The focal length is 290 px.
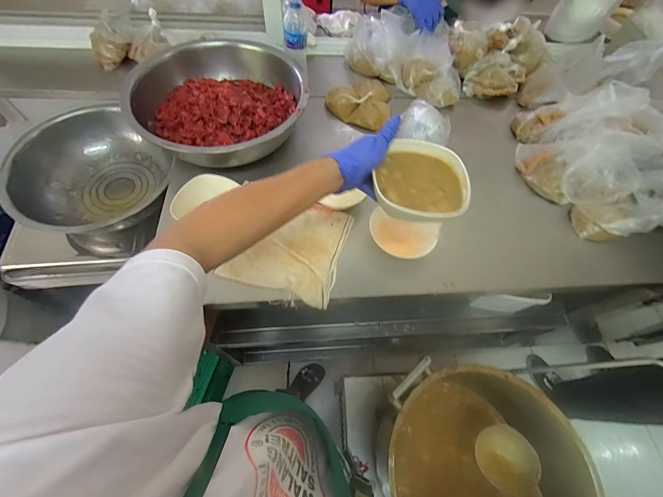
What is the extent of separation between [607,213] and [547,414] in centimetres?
46.0

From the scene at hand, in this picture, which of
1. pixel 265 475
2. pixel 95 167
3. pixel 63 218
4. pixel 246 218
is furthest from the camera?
pixel 95 167

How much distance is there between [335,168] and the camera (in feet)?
1.233

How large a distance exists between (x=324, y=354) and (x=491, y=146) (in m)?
1.040

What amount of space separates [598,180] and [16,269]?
4.672ft

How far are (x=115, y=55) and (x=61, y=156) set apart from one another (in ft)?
1.083

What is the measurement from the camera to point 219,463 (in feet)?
0.641

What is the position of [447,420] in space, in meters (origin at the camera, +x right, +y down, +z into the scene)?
(0.312, 0.463, 0.792)

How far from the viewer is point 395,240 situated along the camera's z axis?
66.0 centimetres

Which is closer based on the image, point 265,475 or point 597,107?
point 265,475

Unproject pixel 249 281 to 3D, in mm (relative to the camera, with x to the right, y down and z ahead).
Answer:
(-161, 65, 582)

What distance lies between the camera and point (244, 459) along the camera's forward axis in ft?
0.670

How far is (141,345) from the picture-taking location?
0.622 ft

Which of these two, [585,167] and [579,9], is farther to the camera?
[579,9]

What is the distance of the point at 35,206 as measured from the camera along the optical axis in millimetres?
764

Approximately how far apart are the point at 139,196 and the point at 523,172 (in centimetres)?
107.0

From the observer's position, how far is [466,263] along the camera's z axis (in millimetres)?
861

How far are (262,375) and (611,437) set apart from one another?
5.295ft

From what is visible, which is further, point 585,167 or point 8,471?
point 585,167

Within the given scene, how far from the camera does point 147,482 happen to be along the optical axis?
0.148m

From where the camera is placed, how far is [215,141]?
2.281 ft

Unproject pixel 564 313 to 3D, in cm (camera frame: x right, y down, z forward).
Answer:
(77.2, 21.5, 97.6)

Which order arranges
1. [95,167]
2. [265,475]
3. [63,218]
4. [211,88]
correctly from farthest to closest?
[95,167], [63,218], [211,88], [265,475]
